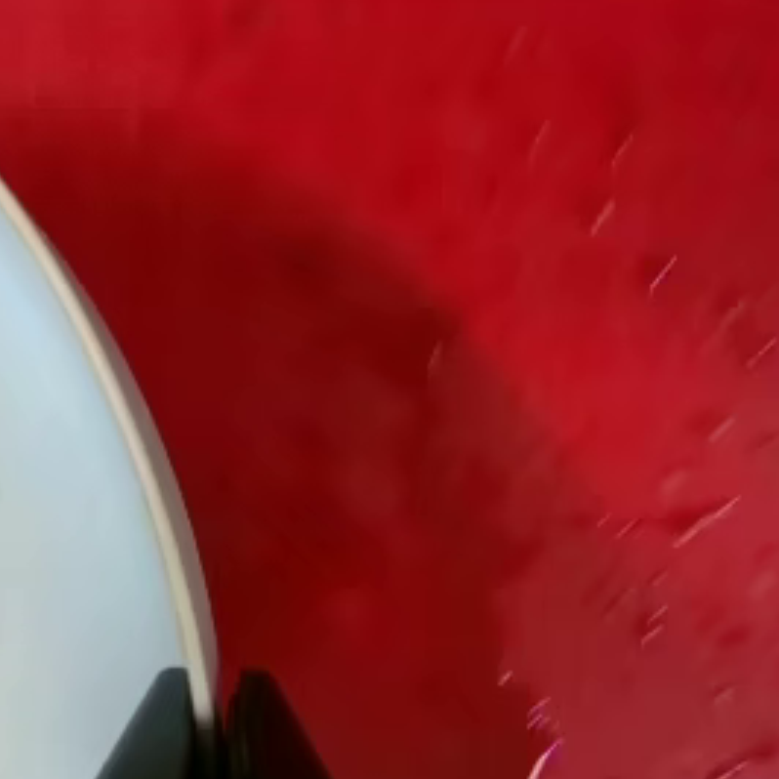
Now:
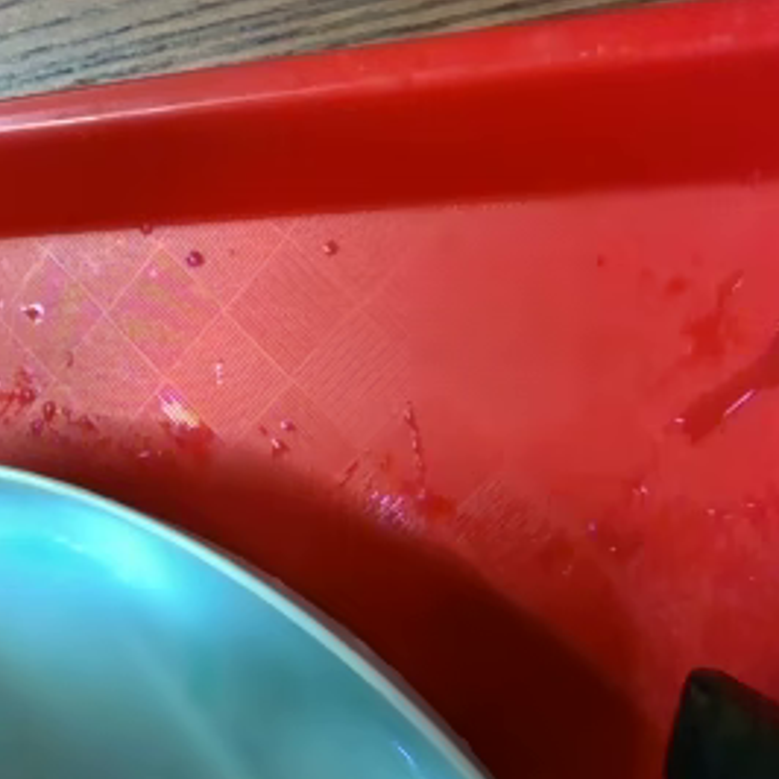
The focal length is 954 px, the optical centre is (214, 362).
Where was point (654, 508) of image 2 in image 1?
[172, 131]
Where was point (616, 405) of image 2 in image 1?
[154, 75]
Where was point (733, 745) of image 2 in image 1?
on the gripper
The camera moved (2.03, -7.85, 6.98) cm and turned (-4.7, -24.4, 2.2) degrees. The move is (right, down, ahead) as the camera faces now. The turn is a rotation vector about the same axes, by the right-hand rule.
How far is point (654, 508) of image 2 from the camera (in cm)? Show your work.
In image 1: (172, 131)
Lens distortion: small
With the camera's turn undone = (172, 131) rotated by (4.7, 24.4, -2.2) degrees = (590, 18)
Shift in y = 18 - 508 = -490 px
Pixels from centre = 18 - 362 = -344 px
Depth = (focal length × move down - pixels from centre × move ahead) / shift = (954 × (-7.85) - (-344) × 6.98) / (-490) = (-7488.9 - (-2401.12)) / (-490) = -5087.78 / (-490) = 10.4 cm
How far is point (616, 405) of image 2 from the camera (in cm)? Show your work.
In image 1: (154, 75)
Lens distortion: small
With the camera's turn undone = (154, 75) rotated by (4.7, 24.4, -2.2) degrees = (567, -42)
Shift in y = -42 - 405 = -447 px
Pixels from centre = -42 - 362 = -404 px
Depth = (focal length × move down - pixels from centre × move ahead) / shift = (954 × (-7.85) - (-404) × 6.98) / (-447) = (-7488.9 - (-2819.92)) / (-447) = -4668.98 / (-447) = 10.4 cm
